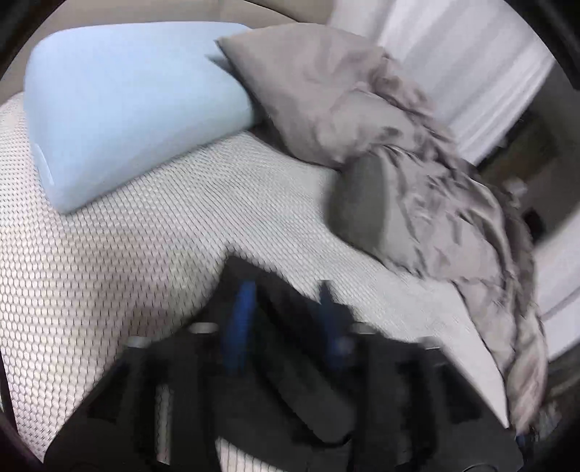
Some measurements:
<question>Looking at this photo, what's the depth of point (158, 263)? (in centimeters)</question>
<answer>That's 24.6 centimeters.</answer>
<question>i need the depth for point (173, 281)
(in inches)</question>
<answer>It's roughly 9.6 inches from the lens.</answer>
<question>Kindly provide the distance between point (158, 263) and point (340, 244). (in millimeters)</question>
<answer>roughly 322 millimeters</answer>
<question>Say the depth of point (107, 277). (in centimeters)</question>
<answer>Somewhere near 20.0 centimeters.</answer>
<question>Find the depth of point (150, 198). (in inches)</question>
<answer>Its depth is about 11.2 inches.</answer>
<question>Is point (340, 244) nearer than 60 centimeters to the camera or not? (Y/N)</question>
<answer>Y</answer>
